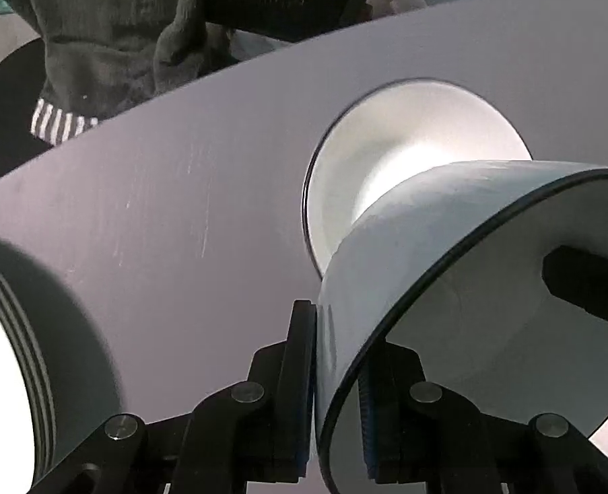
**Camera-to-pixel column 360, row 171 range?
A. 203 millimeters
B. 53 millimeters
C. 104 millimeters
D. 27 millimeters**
A

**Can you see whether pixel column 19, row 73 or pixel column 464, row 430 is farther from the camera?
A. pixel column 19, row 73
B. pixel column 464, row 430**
A

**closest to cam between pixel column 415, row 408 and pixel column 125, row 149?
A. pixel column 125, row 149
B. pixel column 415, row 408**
B

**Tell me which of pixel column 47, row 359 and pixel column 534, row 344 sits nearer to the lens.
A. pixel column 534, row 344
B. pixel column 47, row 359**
A

